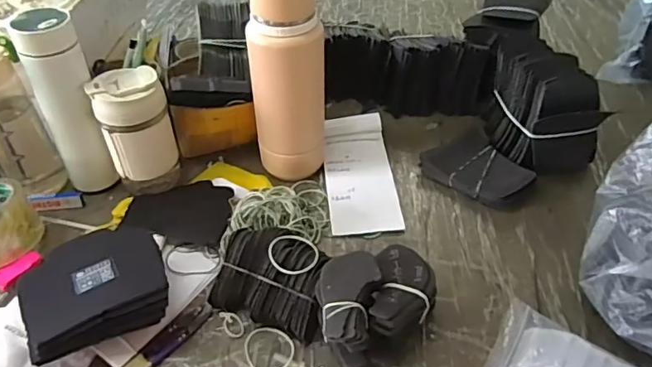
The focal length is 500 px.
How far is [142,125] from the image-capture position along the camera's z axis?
607 millimetres

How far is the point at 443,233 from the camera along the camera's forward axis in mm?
615

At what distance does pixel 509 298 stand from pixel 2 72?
61.1 centimetres

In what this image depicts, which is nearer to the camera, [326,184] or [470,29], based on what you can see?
[326,184]

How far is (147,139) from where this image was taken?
24.45 inches

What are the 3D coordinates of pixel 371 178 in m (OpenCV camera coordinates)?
(0.061, -0.007, 0.684)

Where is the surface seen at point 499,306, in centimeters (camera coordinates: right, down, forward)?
(18.3, 12.9, 53.3)

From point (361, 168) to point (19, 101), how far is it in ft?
1.433

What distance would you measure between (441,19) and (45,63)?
2.510ft

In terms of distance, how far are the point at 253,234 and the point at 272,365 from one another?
0.443ft

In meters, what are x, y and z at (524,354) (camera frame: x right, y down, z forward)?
(0.187, 0.161, 0.479)

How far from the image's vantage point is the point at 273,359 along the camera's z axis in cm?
48.9

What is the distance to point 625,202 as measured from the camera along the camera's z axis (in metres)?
0.555

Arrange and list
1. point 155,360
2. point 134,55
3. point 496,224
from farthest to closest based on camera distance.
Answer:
point 134,55
point 496,224
point 155,360

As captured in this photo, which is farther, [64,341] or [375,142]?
[375,142]

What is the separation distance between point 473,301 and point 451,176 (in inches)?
7.44

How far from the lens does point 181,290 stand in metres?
0.551

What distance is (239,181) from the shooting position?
673 millimetres

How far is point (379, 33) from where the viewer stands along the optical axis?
81.6 centimetres

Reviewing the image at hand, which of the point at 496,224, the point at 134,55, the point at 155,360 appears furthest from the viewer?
the point at 134,55

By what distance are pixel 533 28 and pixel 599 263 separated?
0.392 meters

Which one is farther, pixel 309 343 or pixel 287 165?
pixel 287 165

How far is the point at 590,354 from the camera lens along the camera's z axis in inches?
18.17
